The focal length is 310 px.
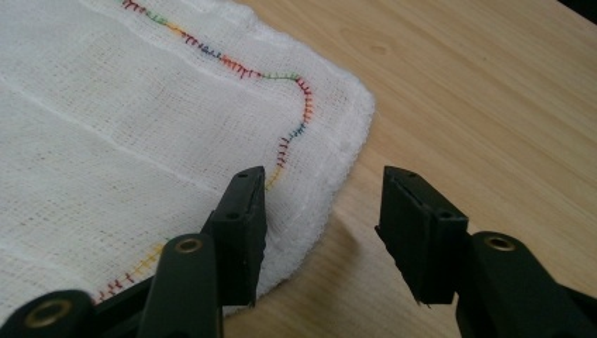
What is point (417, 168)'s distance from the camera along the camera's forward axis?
141mm

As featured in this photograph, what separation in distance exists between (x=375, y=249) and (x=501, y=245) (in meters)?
0.058

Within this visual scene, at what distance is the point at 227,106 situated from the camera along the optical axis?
0.116 metres

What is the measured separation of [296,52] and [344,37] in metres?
0.037

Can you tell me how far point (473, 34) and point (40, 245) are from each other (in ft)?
0.815

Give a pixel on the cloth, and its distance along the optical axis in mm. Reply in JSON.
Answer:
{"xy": [127, 141], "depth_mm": 97}

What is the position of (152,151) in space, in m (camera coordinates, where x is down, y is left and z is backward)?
(-0.006, 0.046, -0.098)

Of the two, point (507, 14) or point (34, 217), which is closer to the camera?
point (34, 217)

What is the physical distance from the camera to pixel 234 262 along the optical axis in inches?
2.70

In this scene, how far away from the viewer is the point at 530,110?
0.183 metres

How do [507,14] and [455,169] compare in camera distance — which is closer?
[455,169]

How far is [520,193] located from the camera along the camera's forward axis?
0.152 metres

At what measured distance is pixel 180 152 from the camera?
100 millimetres

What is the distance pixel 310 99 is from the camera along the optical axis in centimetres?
13.0

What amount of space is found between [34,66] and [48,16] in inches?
1.71

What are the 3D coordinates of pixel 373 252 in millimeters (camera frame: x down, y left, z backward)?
(32, -29, -118)

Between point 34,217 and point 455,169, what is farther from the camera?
point 455,169

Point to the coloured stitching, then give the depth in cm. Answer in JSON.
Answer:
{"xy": [299, 130], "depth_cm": 11.8}

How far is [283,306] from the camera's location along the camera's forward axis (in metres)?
0.101
